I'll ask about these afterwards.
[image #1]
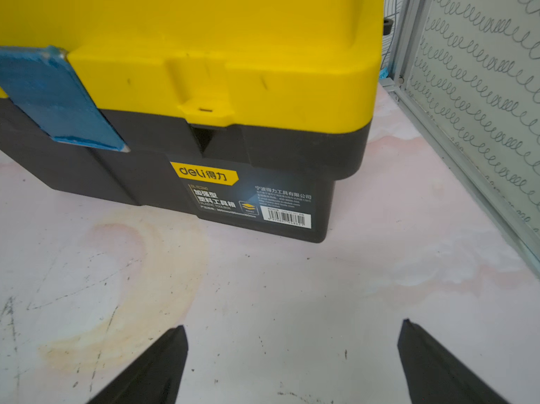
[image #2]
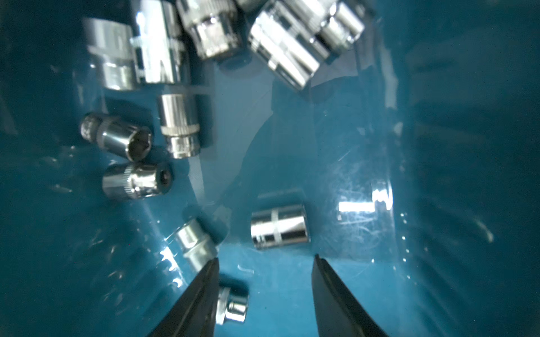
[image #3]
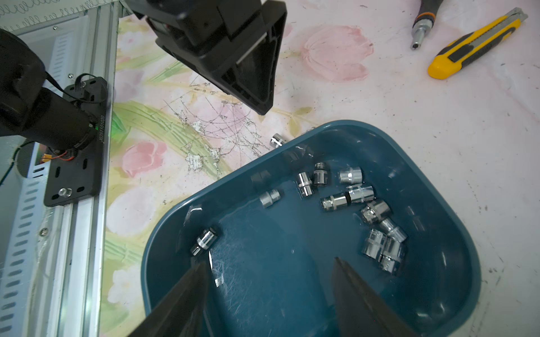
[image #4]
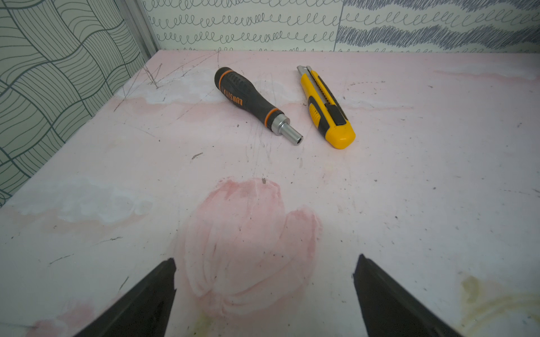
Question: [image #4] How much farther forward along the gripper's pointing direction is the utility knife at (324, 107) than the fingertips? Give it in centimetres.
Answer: 16.6

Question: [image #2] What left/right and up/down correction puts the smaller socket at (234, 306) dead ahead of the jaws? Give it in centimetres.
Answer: 2.0 to the left; 4.0 down

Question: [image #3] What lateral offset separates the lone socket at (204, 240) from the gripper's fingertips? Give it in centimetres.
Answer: 7.0 to the left

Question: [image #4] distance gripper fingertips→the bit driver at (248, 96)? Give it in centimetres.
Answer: 19.0

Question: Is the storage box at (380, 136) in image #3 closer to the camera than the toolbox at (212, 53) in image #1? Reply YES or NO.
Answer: NO.

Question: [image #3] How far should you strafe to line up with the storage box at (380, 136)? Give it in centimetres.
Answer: 10.3 to the right

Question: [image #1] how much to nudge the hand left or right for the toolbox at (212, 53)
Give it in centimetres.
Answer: 3.5 to the left

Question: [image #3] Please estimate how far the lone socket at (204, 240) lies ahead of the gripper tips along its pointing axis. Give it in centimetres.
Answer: 8.9

